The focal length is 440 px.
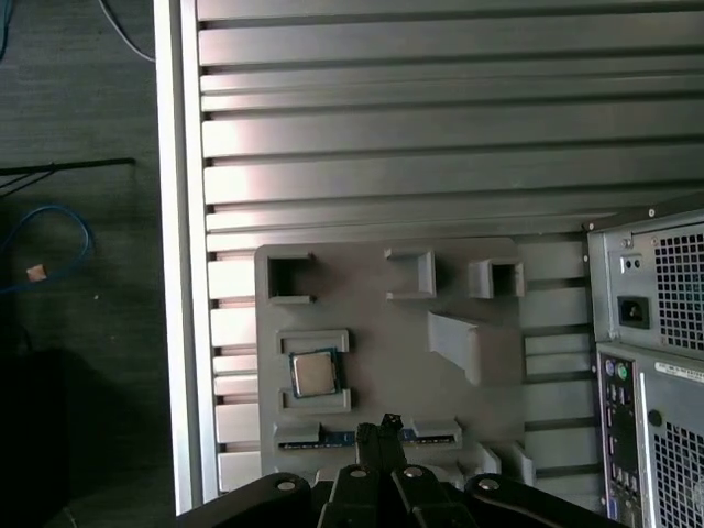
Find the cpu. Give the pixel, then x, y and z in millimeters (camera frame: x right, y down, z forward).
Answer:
[316,375], at (-27, 83, 344)

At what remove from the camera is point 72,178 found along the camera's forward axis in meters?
1.228

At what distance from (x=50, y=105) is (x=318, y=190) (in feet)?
4.186

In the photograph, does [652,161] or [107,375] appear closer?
[652,161]

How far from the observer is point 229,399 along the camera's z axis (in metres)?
0.366

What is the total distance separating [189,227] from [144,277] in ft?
3.115

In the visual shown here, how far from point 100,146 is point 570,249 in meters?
1.292

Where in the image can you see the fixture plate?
[385,319]

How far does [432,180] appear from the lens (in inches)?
14.68

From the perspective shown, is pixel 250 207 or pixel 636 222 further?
pixel 250 207

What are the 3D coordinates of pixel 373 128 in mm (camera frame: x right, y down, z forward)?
(19, -122, 373)

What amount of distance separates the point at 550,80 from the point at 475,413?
293mm

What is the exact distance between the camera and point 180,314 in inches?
14.30

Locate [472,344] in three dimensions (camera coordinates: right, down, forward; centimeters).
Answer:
(6.3, 3.8, 22.4)

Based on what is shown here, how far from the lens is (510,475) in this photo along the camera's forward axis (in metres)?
0.338

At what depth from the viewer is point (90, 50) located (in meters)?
1.245

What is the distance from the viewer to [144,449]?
1.190 metres

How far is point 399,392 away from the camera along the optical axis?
35.9 centimetres

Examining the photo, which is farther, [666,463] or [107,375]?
[107,375]
